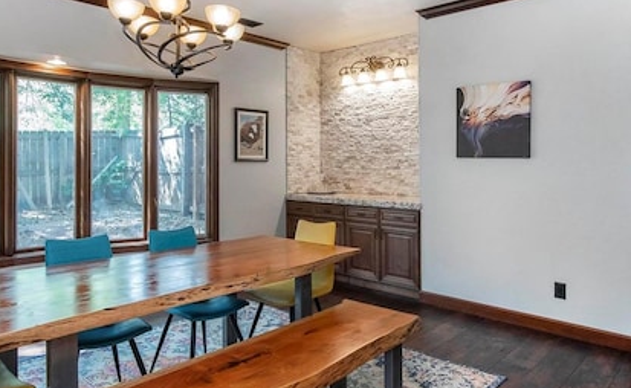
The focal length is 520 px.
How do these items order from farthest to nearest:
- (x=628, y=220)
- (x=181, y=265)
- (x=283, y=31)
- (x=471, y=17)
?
(x=283, y=31)
(x=471, y=17)
(x=628, y=220)
(x=181, y=265)

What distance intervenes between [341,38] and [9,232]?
12.7 feet

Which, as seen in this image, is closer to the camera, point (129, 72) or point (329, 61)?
point (129, 72)

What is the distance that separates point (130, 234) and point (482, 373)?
11.3 ft

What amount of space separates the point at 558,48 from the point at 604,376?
7.90 feet

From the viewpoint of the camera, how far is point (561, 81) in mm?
4120

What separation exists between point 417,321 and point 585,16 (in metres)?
2.75

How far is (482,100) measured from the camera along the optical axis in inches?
179

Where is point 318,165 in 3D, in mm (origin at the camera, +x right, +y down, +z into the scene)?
(29, -350, 6594)

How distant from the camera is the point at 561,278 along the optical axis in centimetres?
413

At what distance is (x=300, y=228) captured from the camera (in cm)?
409

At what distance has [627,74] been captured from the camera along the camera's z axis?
3799mm

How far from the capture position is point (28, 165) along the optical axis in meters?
4.38

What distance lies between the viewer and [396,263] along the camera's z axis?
5207mm

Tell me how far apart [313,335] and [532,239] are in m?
2.49

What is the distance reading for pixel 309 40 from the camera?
234 inches

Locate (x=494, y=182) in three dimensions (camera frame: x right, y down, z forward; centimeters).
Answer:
(151, -9, 451)

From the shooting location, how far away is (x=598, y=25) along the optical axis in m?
3.95

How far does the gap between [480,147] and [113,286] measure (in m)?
3.33

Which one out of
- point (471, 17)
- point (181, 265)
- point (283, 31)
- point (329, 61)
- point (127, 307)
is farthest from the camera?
point (329, 61)

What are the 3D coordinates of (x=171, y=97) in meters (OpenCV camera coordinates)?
(-1.48, -0.99, 5.32)

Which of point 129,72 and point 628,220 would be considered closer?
point 628,220

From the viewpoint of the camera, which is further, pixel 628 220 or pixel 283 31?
pixel 283 31
